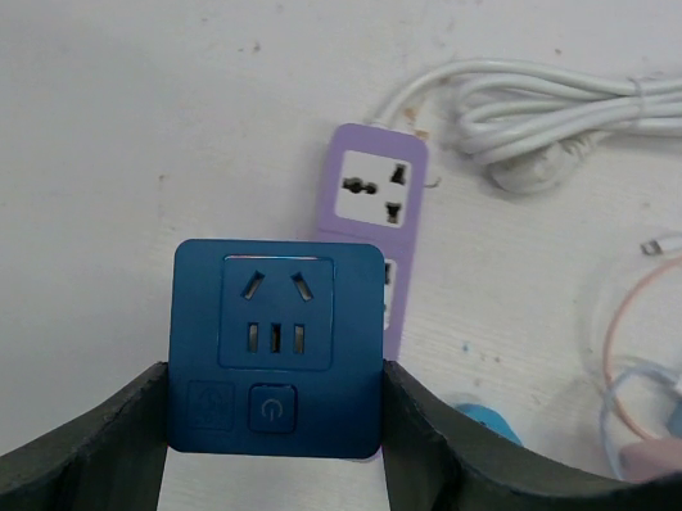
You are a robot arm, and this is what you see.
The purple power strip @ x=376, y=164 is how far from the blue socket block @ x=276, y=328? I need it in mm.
About 134 mm

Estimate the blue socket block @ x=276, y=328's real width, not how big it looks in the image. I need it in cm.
About 5.7 cm

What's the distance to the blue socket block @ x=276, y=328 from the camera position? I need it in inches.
About 5.3 in

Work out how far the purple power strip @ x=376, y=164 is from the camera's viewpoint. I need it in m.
About 0.240 m

